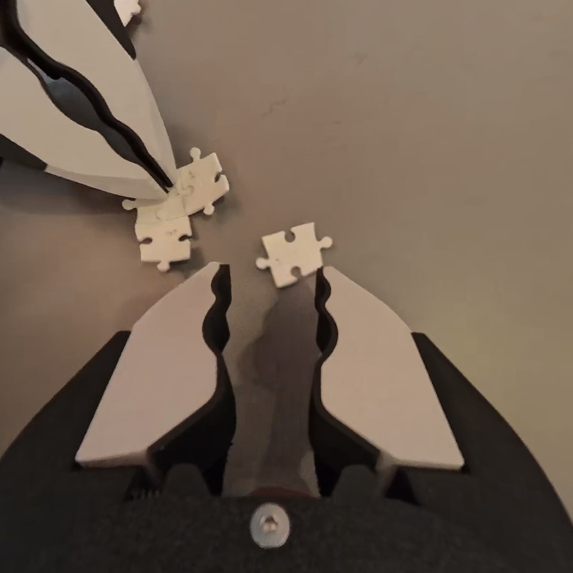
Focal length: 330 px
The range from the camera to the surface at <76, 31> is 12.7 cm.
Between the surface at <107, 26> and the surface at <472, 110>, the nearer to the camera turns out to be the surface at <107, 26>.
Of the surface at <187, 177> and the surface at <345, 416>, the one in front from the camera's view is the surface at <345, 416>.
Relative to the camera, the surface at <561, 365> sits at a depth of 15.5 cm.
The depth of the surface at <313, 316> is 16.7 cm.
